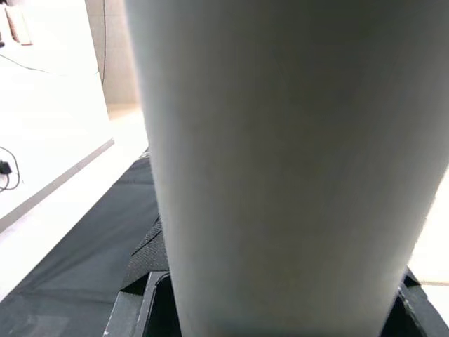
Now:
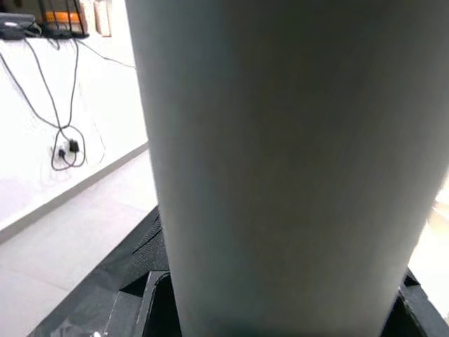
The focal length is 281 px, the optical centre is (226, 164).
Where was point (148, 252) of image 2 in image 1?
on the gripper
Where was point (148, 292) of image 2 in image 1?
on the gripper
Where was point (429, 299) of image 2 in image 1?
on the gripper
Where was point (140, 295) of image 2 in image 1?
on the gripper
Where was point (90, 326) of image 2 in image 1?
out of view
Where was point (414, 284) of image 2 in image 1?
on the gripper
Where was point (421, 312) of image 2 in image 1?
on the gripper
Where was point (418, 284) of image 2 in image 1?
on the gripper
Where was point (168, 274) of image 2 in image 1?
on the gripper
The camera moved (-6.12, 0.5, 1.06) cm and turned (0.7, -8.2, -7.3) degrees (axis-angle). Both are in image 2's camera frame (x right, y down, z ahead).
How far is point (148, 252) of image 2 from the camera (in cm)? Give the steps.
Match in image 1: it moves with the camera, so can't triangulate
Estimated depth ≈ 7.3 cm
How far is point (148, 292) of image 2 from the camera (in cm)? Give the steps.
Match in image 1: it moves with the camera, so can't triangulate
Estimated depth ≈ 6.3 cm
